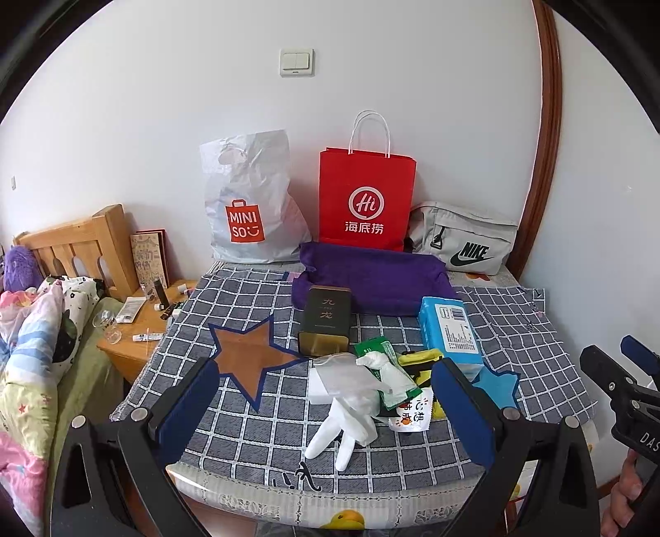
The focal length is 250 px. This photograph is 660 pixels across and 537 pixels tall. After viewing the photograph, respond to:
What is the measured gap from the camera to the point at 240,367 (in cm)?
38.0

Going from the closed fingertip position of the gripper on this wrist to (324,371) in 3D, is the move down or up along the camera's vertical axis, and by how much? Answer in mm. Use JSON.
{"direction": "down", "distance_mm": 80}

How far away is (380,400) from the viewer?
0.316 meters

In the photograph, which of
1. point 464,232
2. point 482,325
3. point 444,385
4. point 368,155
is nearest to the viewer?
point 444,385

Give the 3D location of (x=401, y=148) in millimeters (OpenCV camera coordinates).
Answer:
(209, -379, 601)

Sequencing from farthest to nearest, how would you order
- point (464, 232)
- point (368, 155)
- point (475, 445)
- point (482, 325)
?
point (464, 232)
point (368, 155)
point (482, 325)
point (475, 445)

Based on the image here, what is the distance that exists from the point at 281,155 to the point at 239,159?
0.279 ft

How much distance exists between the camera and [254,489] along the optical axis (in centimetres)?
23.0

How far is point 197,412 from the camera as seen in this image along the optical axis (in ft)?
0.269

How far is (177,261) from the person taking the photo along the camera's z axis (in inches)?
32.55

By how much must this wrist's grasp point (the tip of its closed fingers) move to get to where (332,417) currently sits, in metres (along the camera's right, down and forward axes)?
(0.008, 0.131, 0.161)

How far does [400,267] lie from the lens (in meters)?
0.631

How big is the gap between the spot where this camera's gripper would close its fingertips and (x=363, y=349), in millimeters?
274

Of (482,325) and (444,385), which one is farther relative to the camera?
(482,325)

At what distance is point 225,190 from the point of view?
488mm

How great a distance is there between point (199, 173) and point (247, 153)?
322 mm

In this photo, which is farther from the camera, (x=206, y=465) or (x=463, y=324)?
(x=463, y=324)

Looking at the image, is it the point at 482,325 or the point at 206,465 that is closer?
the point at 206,465

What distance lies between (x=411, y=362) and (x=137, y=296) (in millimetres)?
915

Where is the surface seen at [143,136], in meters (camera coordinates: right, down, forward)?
(-0.591, -0.488, 0.550)

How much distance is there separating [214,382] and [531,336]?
24.91 inches

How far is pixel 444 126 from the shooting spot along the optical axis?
1.799 ft

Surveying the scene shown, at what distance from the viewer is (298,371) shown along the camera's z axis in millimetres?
386

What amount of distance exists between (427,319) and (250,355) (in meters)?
0.313

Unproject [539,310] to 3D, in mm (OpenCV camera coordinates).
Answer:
(596, 65, 520)

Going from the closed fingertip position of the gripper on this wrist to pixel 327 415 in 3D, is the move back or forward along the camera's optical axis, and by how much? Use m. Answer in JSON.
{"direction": "forward", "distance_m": 0.194}

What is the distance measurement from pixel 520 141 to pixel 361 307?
0.755m
